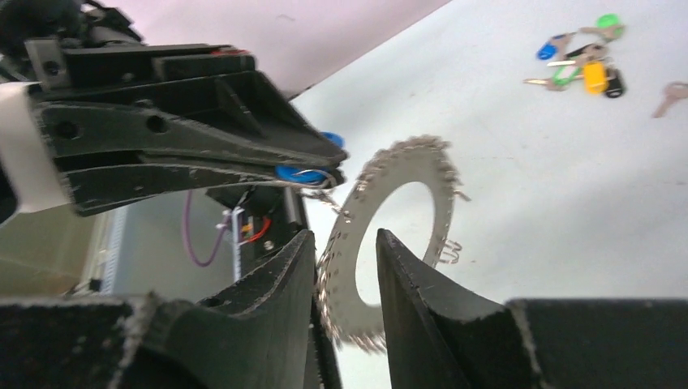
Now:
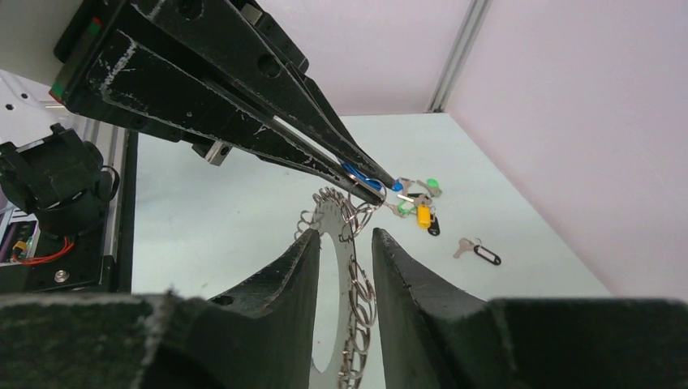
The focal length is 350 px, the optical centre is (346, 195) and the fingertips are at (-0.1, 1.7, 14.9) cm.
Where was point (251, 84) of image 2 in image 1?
[158, 145]
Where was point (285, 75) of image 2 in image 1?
[174, 124]
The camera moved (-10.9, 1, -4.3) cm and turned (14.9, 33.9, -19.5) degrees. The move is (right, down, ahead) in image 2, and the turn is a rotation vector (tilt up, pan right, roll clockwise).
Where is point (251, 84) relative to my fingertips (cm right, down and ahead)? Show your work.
Same point in image 1: (158, 145)
Lens distortion: small
Corrected for the turn = (158, 145) rotated by (-14.9, -33.9, 19.5) degrees = (-237, 77)
Shift in x = -237 − 251 = -488 px
Pixels from centre = -237 − 346 = -583 px
Depth = (focal length × move right − pixels from centre × move ahead) ÷ shift = (350 × (-10.9) − (-583) × (-4.3)) ÷ (-488) = (-3815 − 2506.9) ÷ (-488) = -6321.9 ÷ (-488) = 13.0 cm
Right of the camera = (x − centre x) × depth ÷ focal length = (251 − 346) × 13.0 ÷ 350 = -3.5 cm
Down from the camera = (y − centre y) × depth ÷ focal length = (84 − 195) × 13.0 ÷ 350 = -4.1 cm
From the fingertips = (right, down, depth) − fingertips = (-3.5, -4.1, 13.0) − (-0.1, 1.7, 14.9) = (-3.4, -5.8, -1.9) cm
Between the fingers? no
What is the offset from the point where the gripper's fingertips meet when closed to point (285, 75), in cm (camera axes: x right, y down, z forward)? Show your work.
Same point in image 1: (174, 124)
Lens distortion: small
Corrected for the turn = (174, 124) rotated by (-14.9, -33.9, 19.5) degrees = (-169, 64)
Shift in x = -169 − 285 = -454 px
Pixels from centre = -169 − 346 = -515 px
Depth = (focal length × move right − pixels from centre × move ahead) ÷ shift = (350 × (-10.9) − (-515) × (-4.3)) ÷ (-454) = (-3815 − 2214.5) ÷ (-454) = -6029.5 ÷ (-454) = 13.3 cm
Right of the camera = (x − centre x) × depth ÷ focal length = (285 − 346) × 13.3 ÷ 350 = -2.3 cm
Down from the camera = (y − centre y) × depth ÷ focal length = (75 − 195) × 13.3 ÷ 350 = -4.6 cm
From the fingertips = (right, down, depth) − fingertips = (-2.3, -4.6, 13.3) − (-0.1, 1.7, 14.9) = (-2.2, -6.3, -1.6) cm
Between the fingers? no
